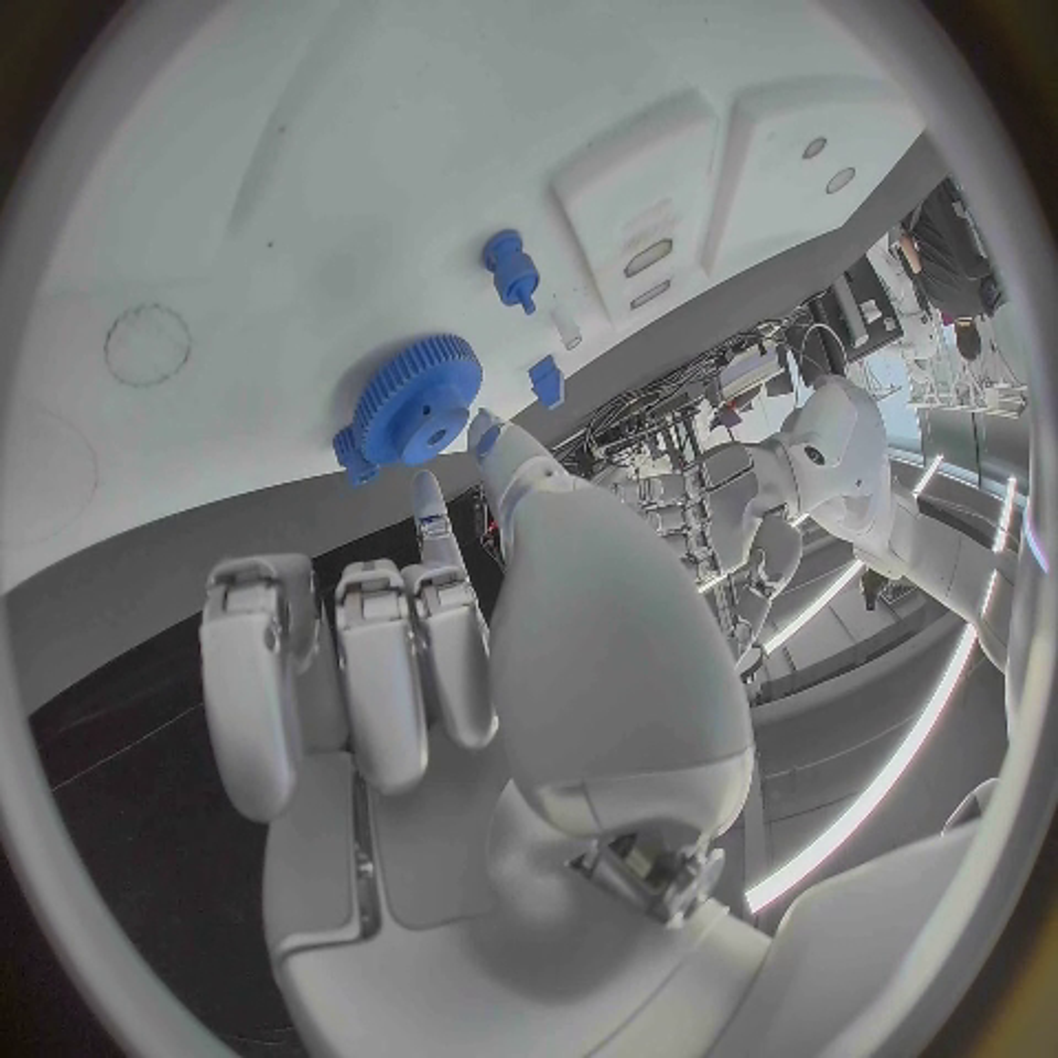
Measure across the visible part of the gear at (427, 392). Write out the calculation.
Actual span ≈ 7.4 cm
Endpoints: (347, 473), (471, 349)
Apparent span = √((471 − 347)² + (473 − 349)²) = 175 px
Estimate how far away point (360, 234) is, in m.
0.051
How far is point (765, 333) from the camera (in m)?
0.431
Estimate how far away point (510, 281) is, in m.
0.077
